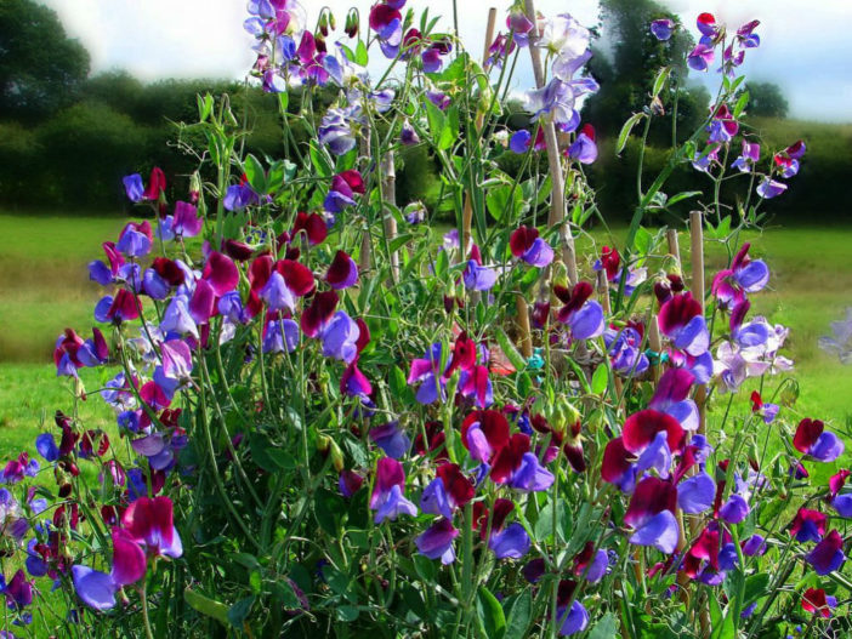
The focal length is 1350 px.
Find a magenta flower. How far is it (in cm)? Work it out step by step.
Pixel: (653, 514)
Edges: (649, 477), (658, 549)
Apparent size = sqrt((658 - 649)**2 + (549 - 477)**2) = 73 px
Real size ~ 3.8 cm
Depth = focal length * real size / apparent size = 1350 * 3.8 / 73 = 70.3 cm
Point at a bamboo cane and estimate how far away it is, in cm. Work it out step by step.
Pixel: (478, 129)
Edges: (461, 260), (493, 7)
Apparent size = sqrt((493 - 461)**2 + (260 - 7)**2) = 255 px
Real size ~ 20.7 cm
Depth = focal length * real size / apparent size = 1350 * 20.7 / 255 = 109.6 cm
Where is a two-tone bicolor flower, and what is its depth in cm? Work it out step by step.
Pixel: (739, 279)
Edges: (717, 300), (761, 260)
Apparent size = sqrt((761 - 717)**2 + (300 - 260)**2) = 59 px
Real size ~ 3.9 cm
Depth = focal length * real size / apparent size = 1350 * 3.9 / 59 = 89.2 cm
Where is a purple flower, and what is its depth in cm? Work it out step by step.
Pixel: (340, 337)
Edges: (340, 311), (341, 360)
Apparent size = sqrt((341 - 340)**2 + (360 - 311)**2) = 49 px
Real size ~ 2.8 cm
Depth = focal length * real size / apparent size = 1350 * 2.8 / 49 = 77.1 cm
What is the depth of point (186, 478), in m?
0.931
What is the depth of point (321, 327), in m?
0.775
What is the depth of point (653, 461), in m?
0.690
